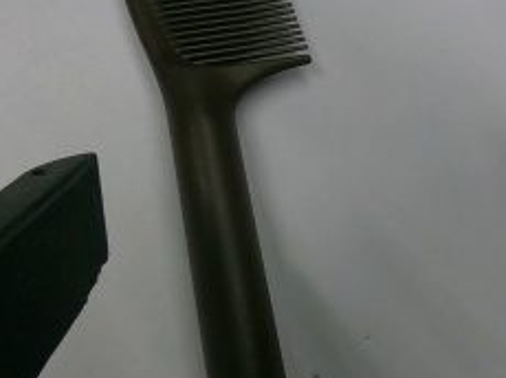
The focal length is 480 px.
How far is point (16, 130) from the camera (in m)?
0.145
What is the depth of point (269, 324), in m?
0.123
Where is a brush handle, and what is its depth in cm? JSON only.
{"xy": [247, 376], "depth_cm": 11.6}
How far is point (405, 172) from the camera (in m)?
0.143
